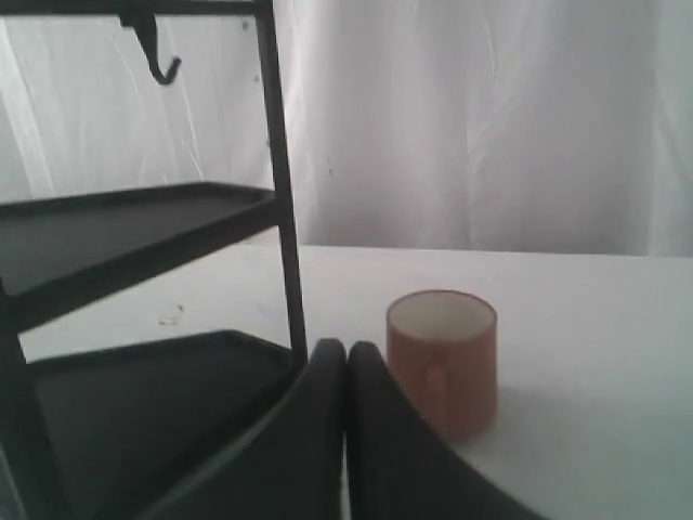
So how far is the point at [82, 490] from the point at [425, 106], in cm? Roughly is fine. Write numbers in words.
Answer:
Sixty-one centimetres
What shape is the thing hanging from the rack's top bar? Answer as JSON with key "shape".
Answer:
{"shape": "hook"}
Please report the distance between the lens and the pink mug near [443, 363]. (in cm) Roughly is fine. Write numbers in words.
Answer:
Thirty-seven centimetres
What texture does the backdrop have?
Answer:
It looks wrinkled, with creases and folds.
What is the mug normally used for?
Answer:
It is normally used for holding drinks.
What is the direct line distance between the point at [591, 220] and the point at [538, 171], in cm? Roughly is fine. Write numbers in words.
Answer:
Ten centimetres
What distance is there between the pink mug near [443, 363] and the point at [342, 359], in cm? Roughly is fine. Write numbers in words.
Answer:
Twenty-eight centimetres
